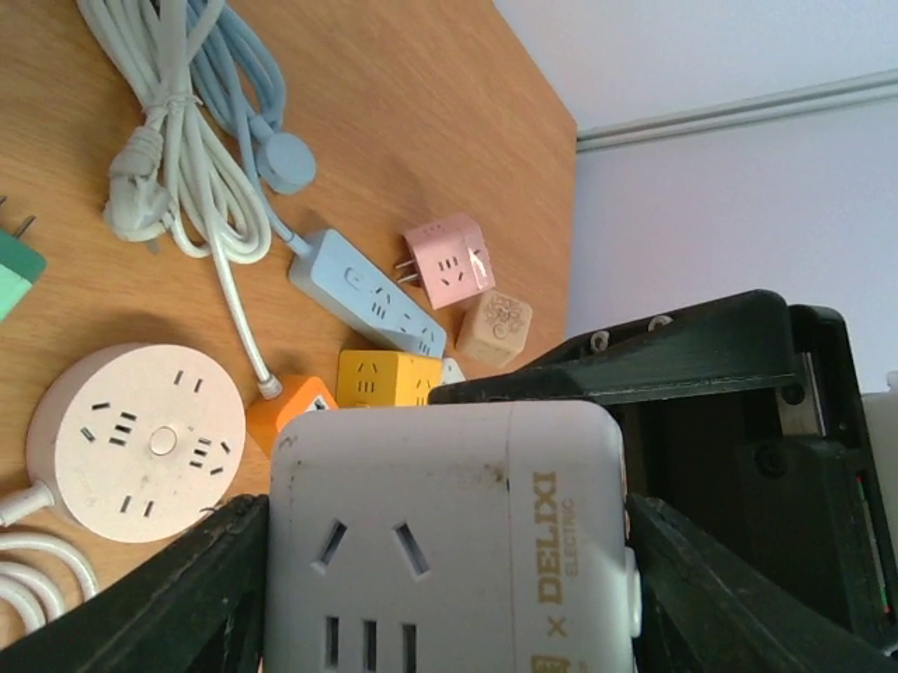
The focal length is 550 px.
Quick check: width of the pink adapter at (446, 260)?
a) 0.038 m
b) 0.061 m

b)

Which one is more distant from the lens: the round pink socket at (133, 442) or the pink adapter at (446, 260)?
a) the round pink socket
b) the pink adapter

b)

Give me the depth of the white power strip at (421, 484).
a) 0.131 m
b) 0.080 m

b)

Tell me how far into the scene the light blue strip at (368, 292) sits, measured from the camera.
a) 0.418 m
b) 0.856 m
c) 1.750 m

a)

